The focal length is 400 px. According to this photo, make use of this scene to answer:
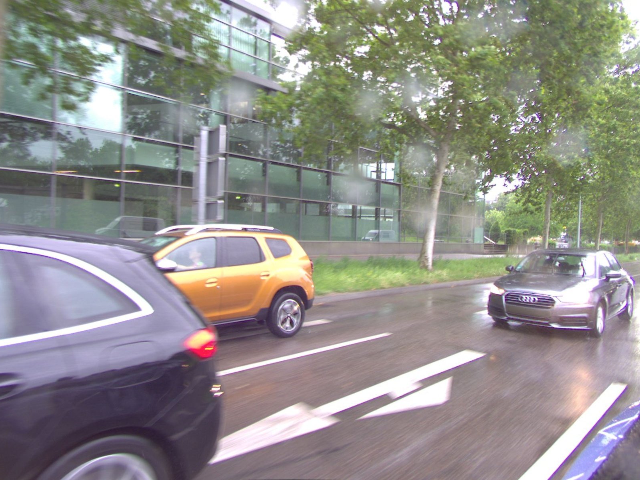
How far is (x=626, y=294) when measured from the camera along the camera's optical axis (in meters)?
7.99

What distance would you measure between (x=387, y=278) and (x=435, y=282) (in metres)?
2.12

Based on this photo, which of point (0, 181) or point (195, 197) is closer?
point (195, 197)

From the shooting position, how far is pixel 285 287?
20.4ft

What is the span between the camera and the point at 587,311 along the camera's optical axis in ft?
21.4

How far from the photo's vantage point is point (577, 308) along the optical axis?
653 cm

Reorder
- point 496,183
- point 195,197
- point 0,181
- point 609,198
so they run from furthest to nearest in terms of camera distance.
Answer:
point 609,198 > point 496,183 > point 0,181 > point 195,197

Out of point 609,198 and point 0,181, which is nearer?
point 0,181

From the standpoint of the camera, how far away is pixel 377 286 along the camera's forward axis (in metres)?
11.7

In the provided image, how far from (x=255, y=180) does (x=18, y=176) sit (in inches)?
775

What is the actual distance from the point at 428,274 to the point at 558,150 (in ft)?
51.0

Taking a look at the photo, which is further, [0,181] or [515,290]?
[0,181]

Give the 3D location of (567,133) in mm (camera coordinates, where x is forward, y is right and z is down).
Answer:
(26596, 15805, -6627)

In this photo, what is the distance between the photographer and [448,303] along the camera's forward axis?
9.88 meters

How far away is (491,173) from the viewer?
25.7 m

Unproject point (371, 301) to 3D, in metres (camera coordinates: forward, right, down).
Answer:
(10.37, 1.31, 1.53)

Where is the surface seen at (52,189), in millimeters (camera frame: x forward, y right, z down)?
(14938, -10521, -1913)

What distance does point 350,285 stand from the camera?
11.1 meters

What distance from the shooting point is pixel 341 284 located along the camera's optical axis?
11117 millimetres

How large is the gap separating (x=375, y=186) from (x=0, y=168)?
32.1 m

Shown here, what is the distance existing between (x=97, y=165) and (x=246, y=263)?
13696mm

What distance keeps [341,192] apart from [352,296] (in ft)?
83.5

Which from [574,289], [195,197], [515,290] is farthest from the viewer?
[195,197]
